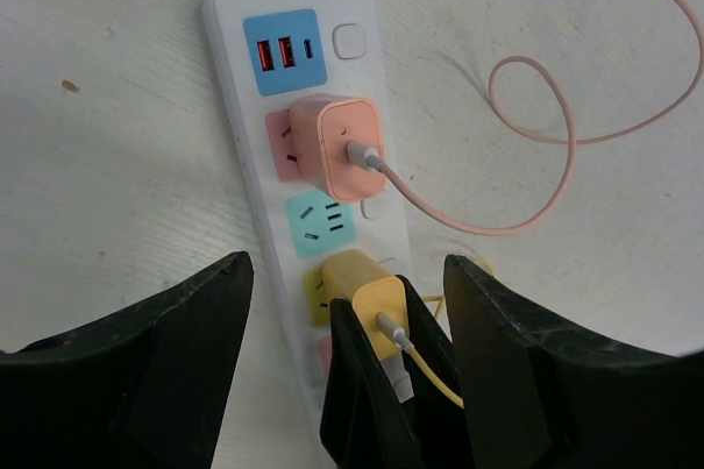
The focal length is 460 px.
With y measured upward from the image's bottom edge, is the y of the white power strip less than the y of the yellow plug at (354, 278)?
No
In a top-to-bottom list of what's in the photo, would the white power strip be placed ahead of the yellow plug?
Yes
